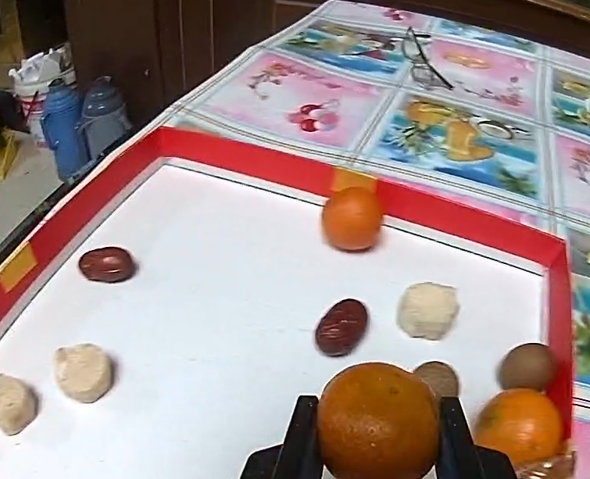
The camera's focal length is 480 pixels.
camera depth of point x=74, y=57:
143.4cm.
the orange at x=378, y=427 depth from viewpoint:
9.3cm.
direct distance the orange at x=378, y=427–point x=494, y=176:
26.2cm.
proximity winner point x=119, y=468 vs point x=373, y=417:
Point x=373, y=417.
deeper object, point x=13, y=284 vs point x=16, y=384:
Point x=13, y=284.
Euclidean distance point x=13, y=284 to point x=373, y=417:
18.7cm.
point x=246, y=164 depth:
27.8cm.
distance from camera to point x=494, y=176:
31.1cm.
